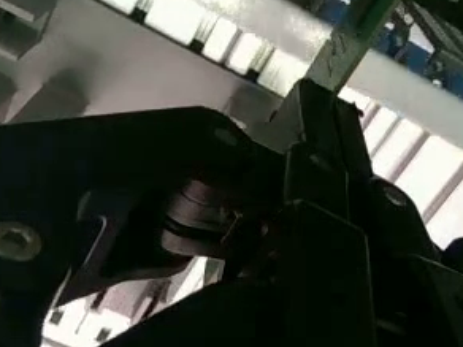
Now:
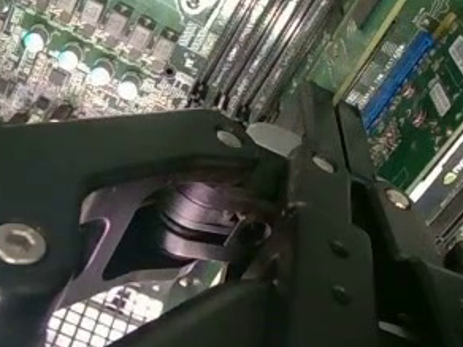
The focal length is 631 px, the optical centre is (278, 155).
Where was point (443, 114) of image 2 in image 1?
out of view
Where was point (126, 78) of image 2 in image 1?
out of view
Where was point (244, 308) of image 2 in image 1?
on the gripper
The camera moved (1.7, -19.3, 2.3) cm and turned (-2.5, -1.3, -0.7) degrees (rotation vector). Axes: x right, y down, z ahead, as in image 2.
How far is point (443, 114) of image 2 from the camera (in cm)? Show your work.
Match in image 1: out of view, so can't triangulate
Estimated depth ≈ 20.6 cm
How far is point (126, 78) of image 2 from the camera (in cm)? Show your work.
Match in image 1: out of view, so can't triangulate
Estimated depth ≈ 26.0 cm
